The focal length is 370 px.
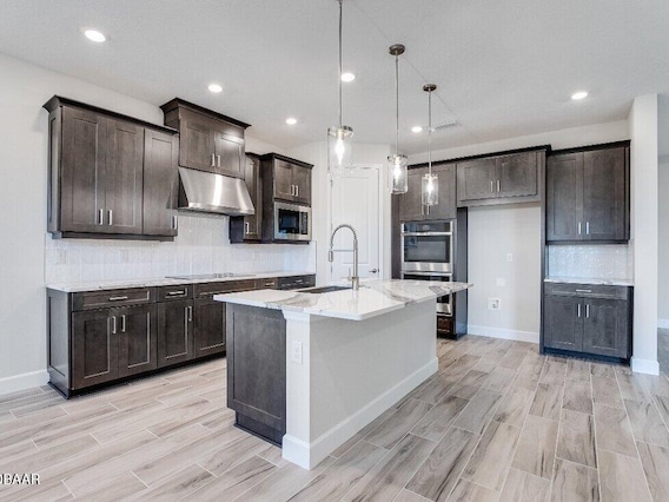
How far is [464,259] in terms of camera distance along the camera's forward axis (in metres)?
5.40

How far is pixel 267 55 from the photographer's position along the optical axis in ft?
10.1

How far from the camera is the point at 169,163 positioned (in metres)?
3.84

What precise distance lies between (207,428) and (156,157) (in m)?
2.69

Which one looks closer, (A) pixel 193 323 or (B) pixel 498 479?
(B) pixel 498 479

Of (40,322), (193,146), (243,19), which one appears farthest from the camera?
(193,146)

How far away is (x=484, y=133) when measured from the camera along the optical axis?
16.6 feet

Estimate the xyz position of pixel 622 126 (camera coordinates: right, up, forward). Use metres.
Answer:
(3.48, 1.50, 4.58)

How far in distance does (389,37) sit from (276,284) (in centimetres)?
304

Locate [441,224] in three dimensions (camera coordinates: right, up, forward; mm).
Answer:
(1495, 372, 5234)

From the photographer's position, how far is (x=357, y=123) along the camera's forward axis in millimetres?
4698

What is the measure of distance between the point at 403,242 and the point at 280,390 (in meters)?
3.68

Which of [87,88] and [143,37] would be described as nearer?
[143,37]

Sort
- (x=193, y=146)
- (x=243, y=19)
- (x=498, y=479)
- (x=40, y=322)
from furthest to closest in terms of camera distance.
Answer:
1. (x=193, y=146)
2. (x=40, y=322)
3. (x=243, y=19)
4. (x=498, y=479)

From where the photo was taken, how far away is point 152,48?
2.92 meters

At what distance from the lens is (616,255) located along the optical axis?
15.1 ft

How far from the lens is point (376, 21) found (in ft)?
8.55

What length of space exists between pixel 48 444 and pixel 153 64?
299 centimetres

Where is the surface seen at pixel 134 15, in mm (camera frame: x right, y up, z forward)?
(-1391, 1634, 2508)

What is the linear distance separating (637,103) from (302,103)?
351 cm

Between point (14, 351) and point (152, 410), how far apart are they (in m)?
1.44

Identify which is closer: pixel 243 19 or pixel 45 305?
pixel 243 19

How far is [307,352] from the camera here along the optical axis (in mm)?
2082
